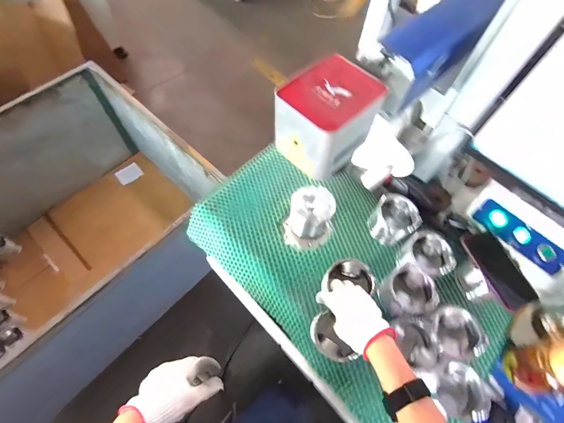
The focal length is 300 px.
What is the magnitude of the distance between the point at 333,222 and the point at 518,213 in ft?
1.511

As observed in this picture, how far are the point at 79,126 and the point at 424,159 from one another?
4.267 feet

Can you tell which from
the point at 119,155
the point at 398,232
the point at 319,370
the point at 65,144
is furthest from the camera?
the point at 119,155

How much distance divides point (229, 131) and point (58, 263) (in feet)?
4.195

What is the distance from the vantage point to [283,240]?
722 millimetres

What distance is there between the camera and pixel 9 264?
3.994 ft

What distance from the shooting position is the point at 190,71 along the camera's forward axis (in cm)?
211.4

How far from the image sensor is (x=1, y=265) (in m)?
1.204

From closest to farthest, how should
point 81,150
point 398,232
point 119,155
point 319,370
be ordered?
point 319,370 < point 398,232 < point 81,150 < point 119,155

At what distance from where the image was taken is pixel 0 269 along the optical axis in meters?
1.204

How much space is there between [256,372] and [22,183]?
47.48 inches

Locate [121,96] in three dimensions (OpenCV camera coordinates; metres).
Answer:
(-0.666, -0.477, 1.264)

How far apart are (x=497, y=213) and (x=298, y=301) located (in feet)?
1.755

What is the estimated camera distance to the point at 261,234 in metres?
0.725

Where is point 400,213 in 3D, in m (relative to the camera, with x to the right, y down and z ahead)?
(0.279, 0.004, 0.718)

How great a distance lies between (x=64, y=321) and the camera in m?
0.702

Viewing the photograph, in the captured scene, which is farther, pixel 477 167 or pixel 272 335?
pixel 477 167

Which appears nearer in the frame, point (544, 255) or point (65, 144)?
point (544, 255)

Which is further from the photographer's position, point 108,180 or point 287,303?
point 108,180

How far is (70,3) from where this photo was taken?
1.745 metres

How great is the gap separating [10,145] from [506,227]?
4.945 feet

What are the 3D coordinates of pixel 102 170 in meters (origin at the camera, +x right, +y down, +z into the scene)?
(-0.875, -0.200, 1.484)

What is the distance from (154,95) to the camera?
2053mm
